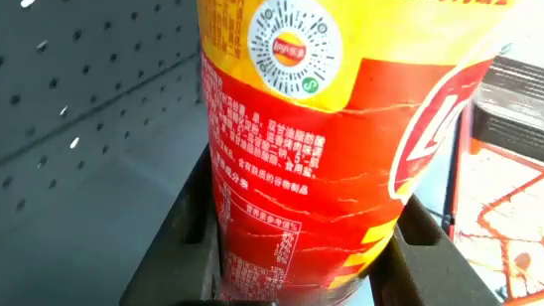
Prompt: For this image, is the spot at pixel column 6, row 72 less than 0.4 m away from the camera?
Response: yes

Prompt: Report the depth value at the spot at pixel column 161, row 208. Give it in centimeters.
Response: 25 cm

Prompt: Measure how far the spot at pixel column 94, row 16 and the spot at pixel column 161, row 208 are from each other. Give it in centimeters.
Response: 14 cm

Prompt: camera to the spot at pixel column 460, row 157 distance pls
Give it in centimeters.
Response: 39 cm

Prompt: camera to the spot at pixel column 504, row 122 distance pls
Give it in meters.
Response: 0.64 m

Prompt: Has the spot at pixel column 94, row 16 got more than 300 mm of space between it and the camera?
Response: no

